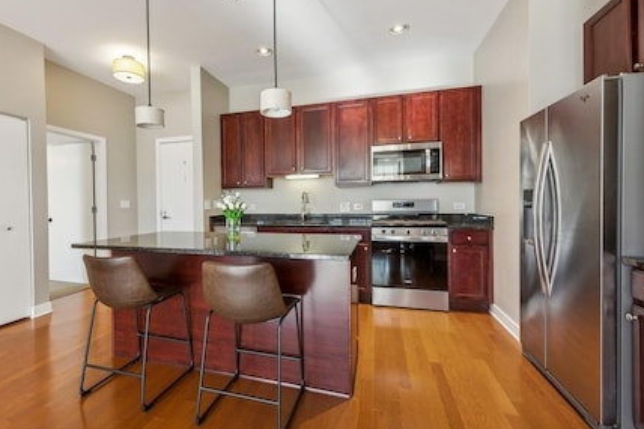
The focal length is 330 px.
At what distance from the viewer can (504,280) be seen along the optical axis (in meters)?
3.30

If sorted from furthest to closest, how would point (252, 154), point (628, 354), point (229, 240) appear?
point (252, 154) > point (229, 240) > point (628, 354)

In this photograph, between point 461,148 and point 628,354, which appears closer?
point 628,354

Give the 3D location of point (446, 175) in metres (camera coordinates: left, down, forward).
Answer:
(-1.36, -0.46, 3.97)

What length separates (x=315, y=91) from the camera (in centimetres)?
452

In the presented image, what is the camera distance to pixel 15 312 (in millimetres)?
2958

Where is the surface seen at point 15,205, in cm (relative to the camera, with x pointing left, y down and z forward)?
(308, -9, 293)

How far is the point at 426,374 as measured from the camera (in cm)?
238

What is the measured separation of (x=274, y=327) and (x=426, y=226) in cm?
213

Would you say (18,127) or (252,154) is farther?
(252,154)

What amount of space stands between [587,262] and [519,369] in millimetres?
1017

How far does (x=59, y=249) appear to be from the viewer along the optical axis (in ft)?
14.7

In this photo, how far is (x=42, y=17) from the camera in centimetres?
263

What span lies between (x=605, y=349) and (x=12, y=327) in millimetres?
4483

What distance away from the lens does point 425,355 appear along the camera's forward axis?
104 inches

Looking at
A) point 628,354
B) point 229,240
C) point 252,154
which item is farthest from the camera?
point 252,154

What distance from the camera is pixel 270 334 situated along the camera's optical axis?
7.12ft

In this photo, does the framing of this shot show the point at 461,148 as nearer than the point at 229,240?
No

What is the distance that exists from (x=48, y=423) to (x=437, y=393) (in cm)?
221

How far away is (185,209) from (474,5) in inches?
166

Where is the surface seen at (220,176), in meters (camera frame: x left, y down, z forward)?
(1.48, -0.54, 4.51)

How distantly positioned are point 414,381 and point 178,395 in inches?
59.1

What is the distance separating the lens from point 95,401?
1.84 metres
